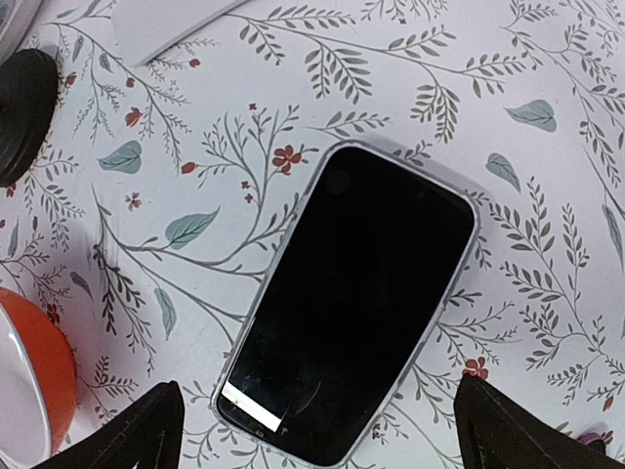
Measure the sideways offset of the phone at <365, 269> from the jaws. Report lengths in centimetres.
Right: 2.1 cm
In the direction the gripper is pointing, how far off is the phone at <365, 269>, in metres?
0.056 m
